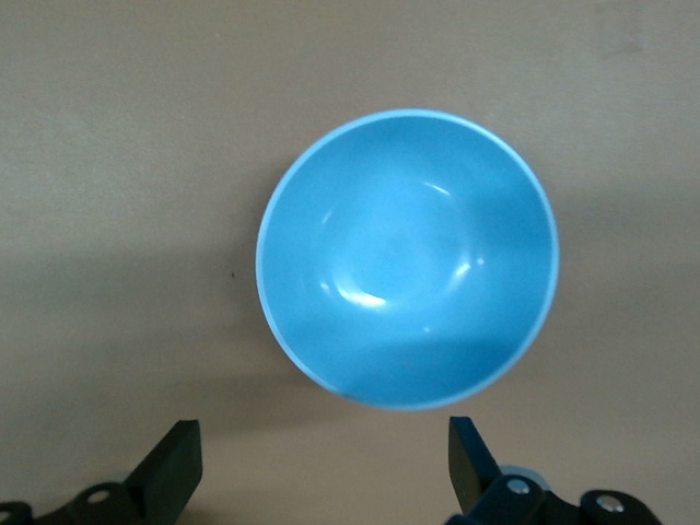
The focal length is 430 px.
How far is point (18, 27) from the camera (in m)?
0.21
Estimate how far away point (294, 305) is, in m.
0.20
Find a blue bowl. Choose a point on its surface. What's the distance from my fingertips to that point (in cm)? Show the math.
Where the fingertips would meet: pixel (326, 427), depth ≈ 16.4 cm
Blue bowl: pixel (407, 257), depth ≈ 23.6 cm
Ahead = object depth - fingertip depth = 23.6 - 16.4 = 7.2 cm
Right of the fingertips ≈ 4.0 cm
Down from the fingertips ≈ -6.8 cm
Distance = √(ahead² + right² + down²) = √(7.2² + 4.0² + (-6.8)²) = 10.7 cm
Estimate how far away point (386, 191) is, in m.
0.22
